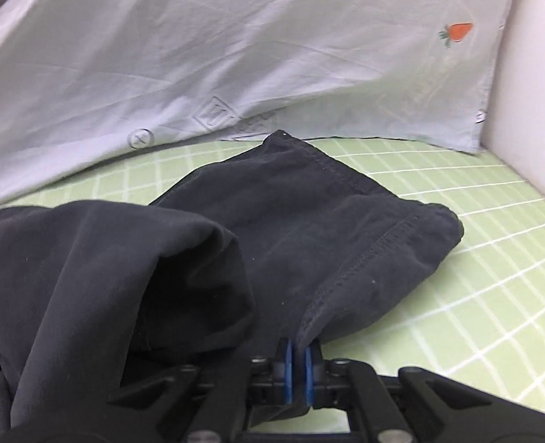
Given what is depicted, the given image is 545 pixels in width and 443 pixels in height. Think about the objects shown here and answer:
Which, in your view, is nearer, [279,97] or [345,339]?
[345,339]

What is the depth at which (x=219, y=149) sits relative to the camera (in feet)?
1.303

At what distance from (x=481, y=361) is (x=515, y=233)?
0.203 metres

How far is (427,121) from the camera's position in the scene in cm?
45.6

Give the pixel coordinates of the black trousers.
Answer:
[295, 223]

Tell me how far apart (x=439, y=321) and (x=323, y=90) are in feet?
0.980

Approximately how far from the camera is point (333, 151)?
16.21 inches

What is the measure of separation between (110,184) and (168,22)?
194 millimetres

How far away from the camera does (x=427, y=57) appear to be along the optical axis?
14.70 inches

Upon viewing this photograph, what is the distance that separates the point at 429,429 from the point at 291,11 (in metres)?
0.386

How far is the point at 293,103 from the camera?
38.8 centimetres

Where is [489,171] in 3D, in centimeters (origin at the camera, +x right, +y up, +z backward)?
(33.3, 9.0, -42.2)

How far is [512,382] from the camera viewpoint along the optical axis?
167 mm

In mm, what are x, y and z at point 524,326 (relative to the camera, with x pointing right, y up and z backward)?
(216, -83, -206)

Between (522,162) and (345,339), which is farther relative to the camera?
(522,162)

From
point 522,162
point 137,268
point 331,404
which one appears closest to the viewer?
point 331,404

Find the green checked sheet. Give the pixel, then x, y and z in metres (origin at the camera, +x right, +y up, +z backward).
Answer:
[514,311], at (0.212, -0.072, -0.219)

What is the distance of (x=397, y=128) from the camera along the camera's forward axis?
1.500 feet

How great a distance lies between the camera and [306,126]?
16.63 inches
